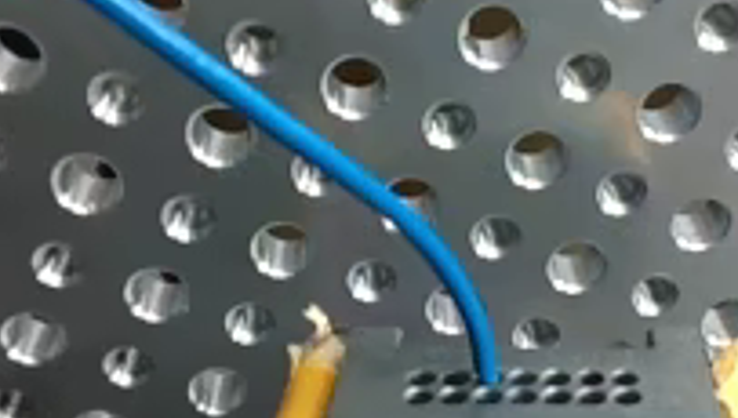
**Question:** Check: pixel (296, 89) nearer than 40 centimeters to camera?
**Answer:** Yes.

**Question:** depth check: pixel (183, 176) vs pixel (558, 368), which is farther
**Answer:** Pixel (183, 176).

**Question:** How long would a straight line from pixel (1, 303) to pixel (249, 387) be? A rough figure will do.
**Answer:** 4 centimeters.

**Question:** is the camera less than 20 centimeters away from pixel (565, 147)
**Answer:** Yes.

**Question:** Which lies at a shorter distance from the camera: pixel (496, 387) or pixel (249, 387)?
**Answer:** Pixel (496, 387).

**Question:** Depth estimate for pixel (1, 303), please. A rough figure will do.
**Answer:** 17 centimeters.

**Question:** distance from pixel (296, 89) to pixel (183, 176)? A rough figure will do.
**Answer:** 2 centimeters.

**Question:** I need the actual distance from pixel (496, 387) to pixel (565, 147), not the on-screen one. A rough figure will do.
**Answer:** 5 centimeters.

